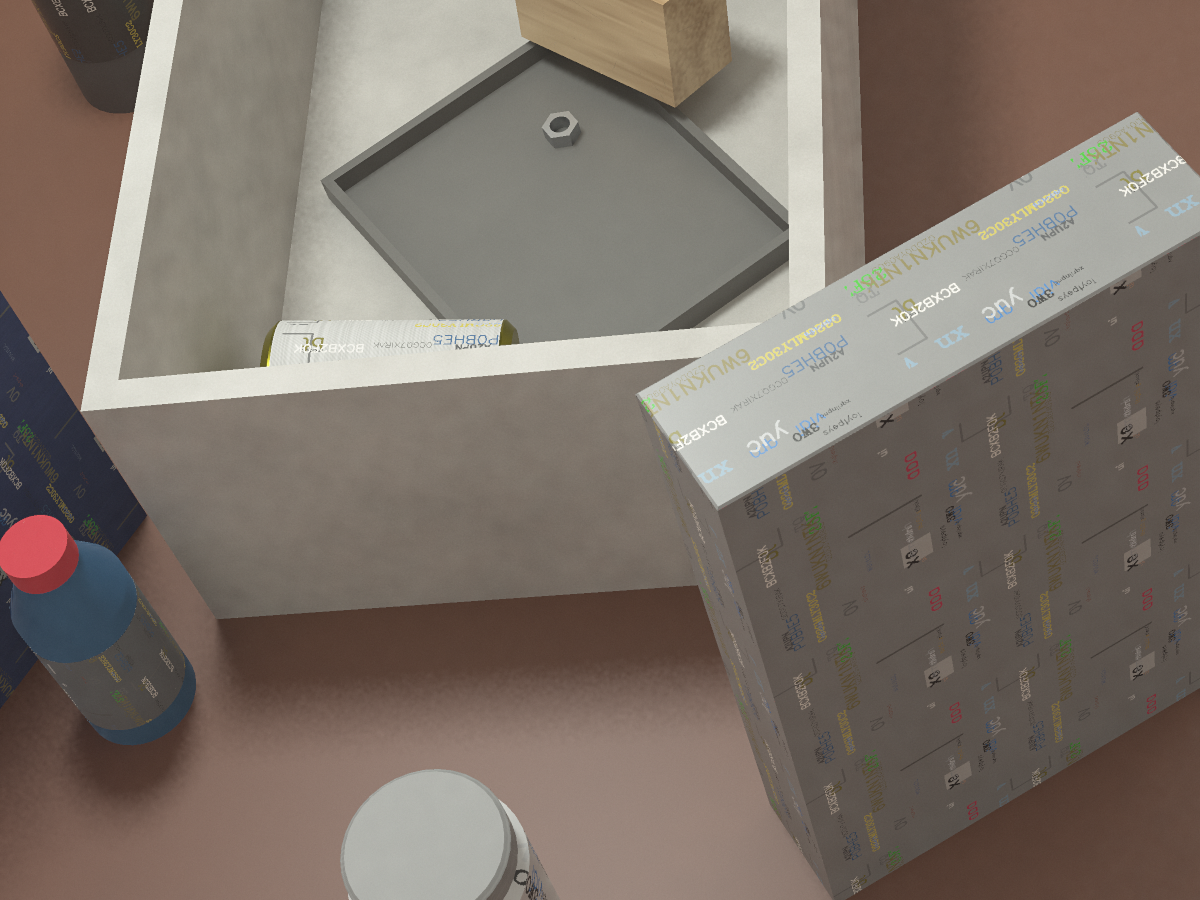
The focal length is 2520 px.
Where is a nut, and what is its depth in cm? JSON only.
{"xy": [559, 123], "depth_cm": 125.9}
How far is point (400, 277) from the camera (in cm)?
123.2
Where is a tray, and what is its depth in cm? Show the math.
Location: (562, 212)
Edge pixels: (428, 308), (692, 123)
Span in the image = √((692 - 428)² + (308 - 123)²) = 322 px
Physical span ≈ 16.0 cm
Depth = focal length · physical span / span in the image = 2520 · 16.0 / 322 = 125.2 cm
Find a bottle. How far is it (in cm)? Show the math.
Location: (95, 632)
Edge pixels: (42, 663), (141, 592)
Span in the image = √((141 - 42)² + (663 - 592)²) = 122 px
Physical span ≈ 5.0 cm
Depth = focal length · physical span / span in the image = 2520 · 5.0 / 122 = 103.3 cm
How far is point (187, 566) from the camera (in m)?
1.108
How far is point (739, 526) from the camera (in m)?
0.777
